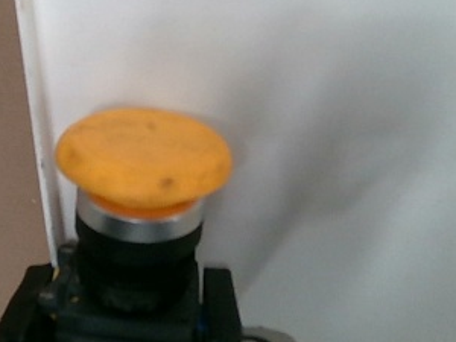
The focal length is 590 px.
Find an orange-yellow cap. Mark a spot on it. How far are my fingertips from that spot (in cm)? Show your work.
Where the fingertips would meet: at (132, 303), depth ~ 16.4 cm
Orange-yellow cap: at (142, 161), depth ~ 13.2 cm
Forward = object depth - fingertip depth = 13.2 - 16.4 = -3.2 cm
Right of the fingertips ~ 0.4 cm
Down from the fingertips ~ -4.3 cm
Straight-line distance = sqrt(forward**2 + right**2 + down**2) = sqrt((-3.2)**2 + 0.4**2 + (-4.3)**2) = 5.4 cm
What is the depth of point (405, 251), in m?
0.177
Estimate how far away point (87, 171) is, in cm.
13.0
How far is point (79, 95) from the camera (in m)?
0.159
